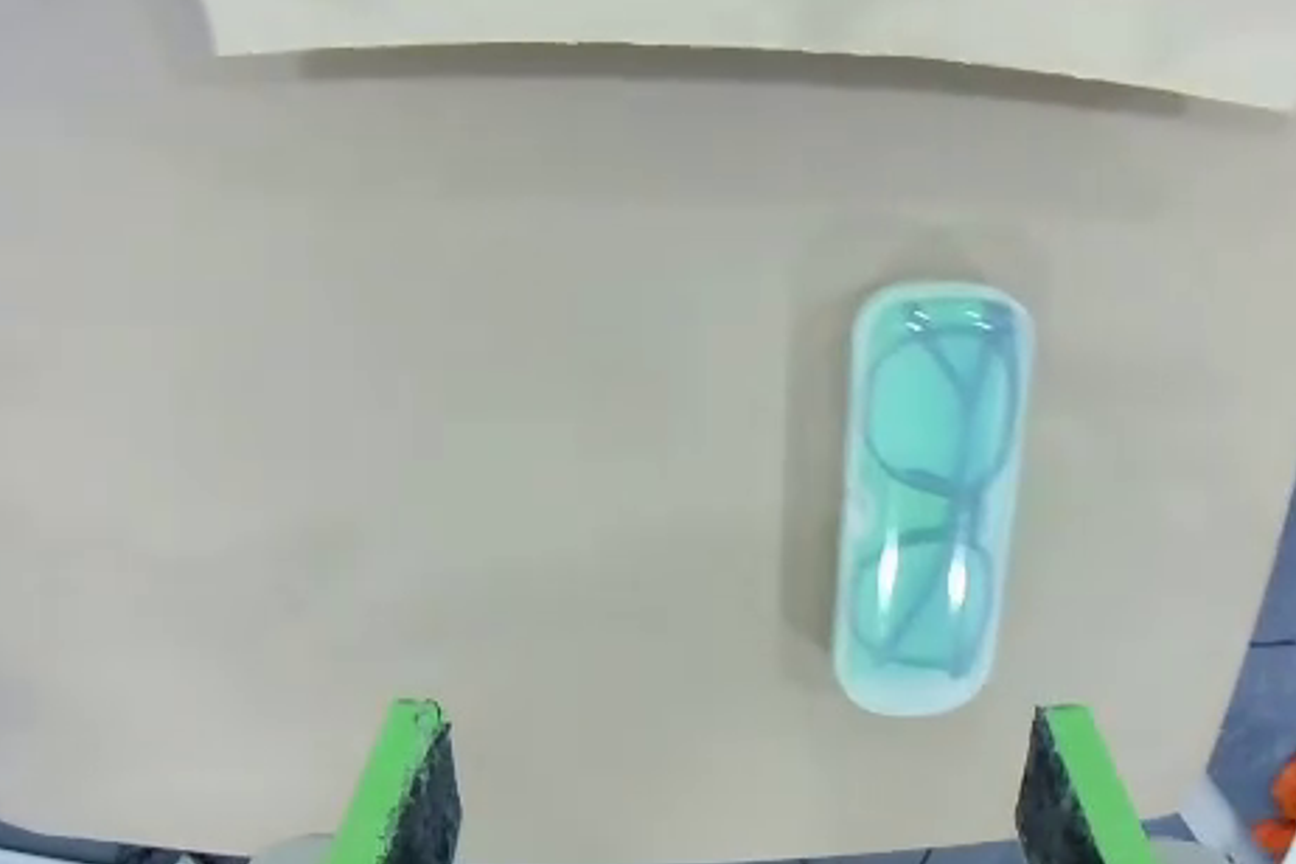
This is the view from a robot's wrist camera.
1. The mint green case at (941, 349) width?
~5.9 centimeters
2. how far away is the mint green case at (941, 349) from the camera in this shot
~32.5 centimeters
